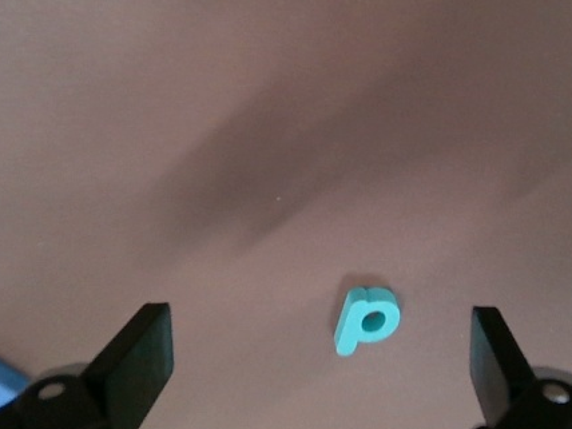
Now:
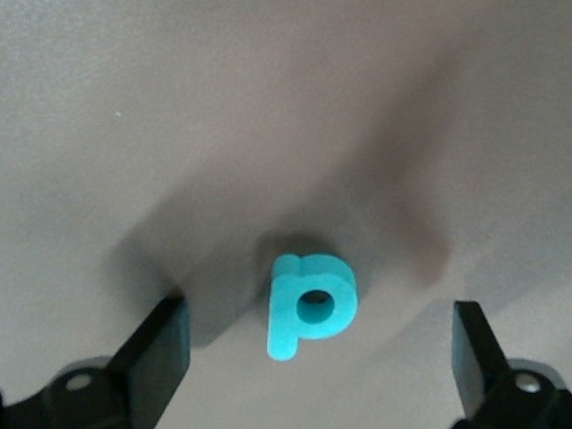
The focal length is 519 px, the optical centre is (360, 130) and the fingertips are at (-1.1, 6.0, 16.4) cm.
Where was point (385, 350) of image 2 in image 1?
[419, 351]
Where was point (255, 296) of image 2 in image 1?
[332, 312]
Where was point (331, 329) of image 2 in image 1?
[381, 335]
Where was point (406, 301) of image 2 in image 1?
[437, 313]
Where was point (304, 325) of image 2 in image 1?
[363, 333]
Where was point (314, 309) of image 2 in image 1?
[372, 323]
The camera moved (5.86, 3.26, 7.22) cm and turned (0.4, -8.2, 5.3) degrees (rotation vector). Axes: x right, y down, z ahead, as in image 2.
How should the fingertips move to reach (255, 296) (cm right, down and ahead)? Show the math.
In image 1: (332, 312)
Lens distortion: small
Without the rotation = (332, 312) rotated by (-0.4, 8.2, -5.3) degrees = (424, 315)
Disparity in x = 424 - 255 = 169 px
Pixels from centre = 424 - 360 = 64 px
Depth = (focal length · move right - pixels from centre · move ahead) / disparity = (519 · 5.86 - 64 · 7.22) / 169 = (3041.34 - 462.08) / 169 = 2579.26 / 169 = 15.3 cm
Right of the camera = (x - centre x) · depth / focal length = (255 - 360) · 15.3 / 519 = -3.1 cm
Down from the camera = (y - centre y) · depth / focal length = (296 - 130) · 15.3 / 519 = 4.9 cm
From the fingertips = (right, down, depth) - fingertips = (-3.1, 4.9, 15.3) - (-1.1, 6.0, 16.4) = (-2.0, -1.1, -1.1) cm
Between the fingers? maybe
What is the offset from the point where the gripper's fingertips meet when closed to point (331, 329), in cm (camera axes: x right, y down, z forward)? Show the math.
In image 1: (381, 335)
Lens distortion: small
Without the rotation = (381, 335) rotated by (-0.4, 8.2, -5.3) degrees = (476, 337)
Disparity in x = 476 - 331 = 145 px
Pixels from centre = 476 - 360 = 116 px
Depth = (focal length · move right - pixels from centre · move ahead) / disparity = (519 · 5.86 - 116 · 7.22) / 145 = (3041.34 - 837.52) / 145 = 2203.82 / 145 = 15.2 cm
Right of the camera = (x - centre x) · depth / focal length = (331 - 360) · 15.2 / 519 = -0.8 cm
Down from the camera = (y - centre y) · depth / focal length = (329 - 130) · 15.2 / 519 = 5.8 cm
From the fingertips = (right, down, depth) - fingertips = (-0.8, 5.8, 15.2) - (-1.1, 6.0, 16.4) = (0.3, -0.2, -1.2) cm
Between the fingers? yes
